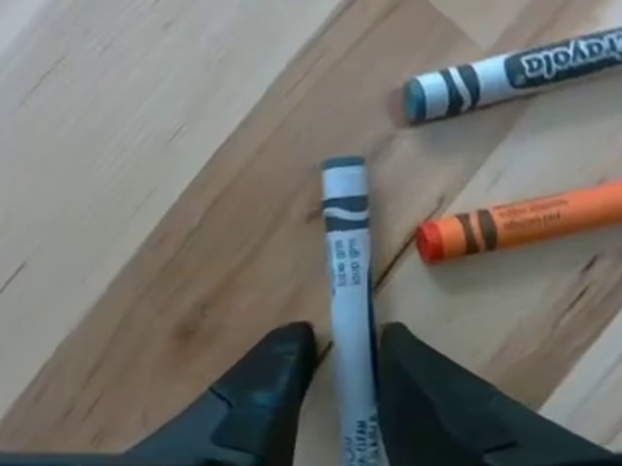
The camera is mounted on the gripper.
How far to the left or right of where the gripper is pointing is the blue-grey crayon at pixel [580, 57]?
right: 1.5 inches

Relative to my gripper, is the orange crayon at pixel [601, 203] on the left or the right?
right

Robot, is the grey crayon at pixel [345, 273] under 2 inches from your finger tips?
yes

